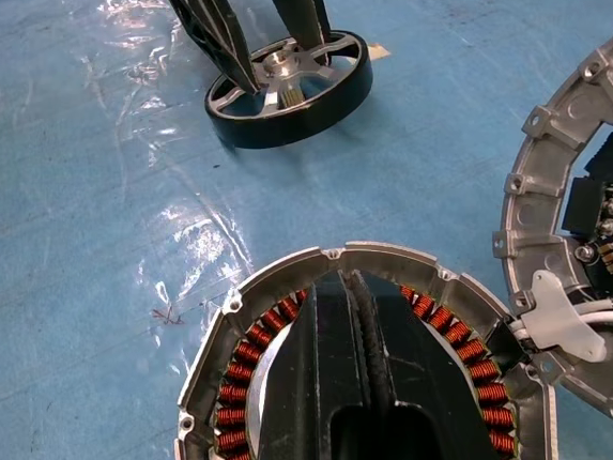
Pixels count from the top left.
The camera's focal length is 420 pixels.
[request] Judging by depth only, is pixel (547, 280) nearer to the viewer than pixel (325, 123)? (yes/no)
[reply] yes
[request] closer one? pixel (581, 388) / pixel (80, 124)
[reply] pixel (581, 388)
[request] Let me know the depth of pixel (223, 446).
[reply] 11.2 centimetres
